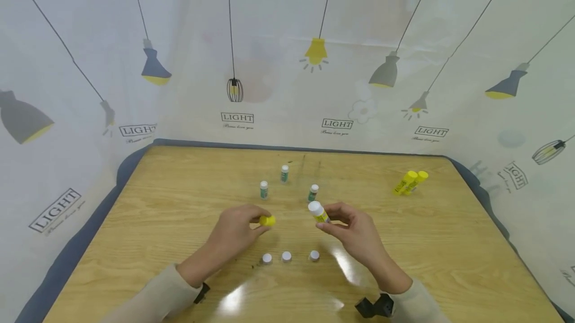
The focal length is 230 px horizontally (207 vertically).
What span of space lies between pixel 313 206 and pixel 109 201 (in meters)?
0.520

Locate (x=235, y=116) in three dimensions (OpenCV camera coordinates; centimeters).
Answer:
(-14.7, -14.5, 64.4)

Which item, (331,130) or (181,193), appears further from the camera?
(331,130)

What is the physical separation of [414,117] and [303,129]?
323 mm

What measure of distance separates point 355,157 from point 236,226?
508 mm

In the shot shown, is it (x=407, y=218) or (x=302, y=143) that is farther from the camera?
(x=302, y=143)

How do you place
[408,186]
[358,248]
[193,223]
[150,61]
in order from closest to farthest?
[358,248] < [150,61] < [193,223] < [408,186]

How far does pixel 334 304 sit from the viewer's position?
1.468ft

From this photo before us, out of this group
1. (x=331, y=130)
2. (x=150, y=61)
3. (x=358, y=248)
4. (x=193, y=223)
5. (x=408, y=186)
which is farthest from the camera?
(x=331, y=130)

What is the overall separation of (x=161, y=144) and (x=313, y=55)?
0.547 meters

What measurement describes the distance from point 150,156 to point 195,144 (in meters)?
0.136

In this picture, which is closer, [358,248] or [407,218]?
[358,248]

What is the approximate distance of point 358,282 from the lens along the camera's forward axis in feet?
1.567

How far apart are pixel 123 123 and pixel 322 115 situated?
0.531 meters

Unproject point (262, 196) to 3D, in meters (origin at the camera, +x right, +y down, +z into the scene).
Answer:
(-0.064, 0.100, 0.586)

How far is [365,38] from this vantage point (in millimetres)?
502

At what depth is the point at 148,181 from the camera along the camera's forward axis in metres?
0.614

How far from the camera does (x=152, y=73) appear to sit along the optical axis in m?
0.501

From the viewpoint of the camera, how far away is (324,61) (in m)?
0.538

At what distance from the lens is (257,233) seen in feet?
1.411

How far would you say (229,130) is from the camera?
0.679 meters

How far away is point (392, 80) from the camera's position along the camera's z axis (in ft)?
1.898

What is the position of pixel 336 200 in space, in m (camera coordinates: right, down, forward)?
(0.136, 0.119, 0.620)
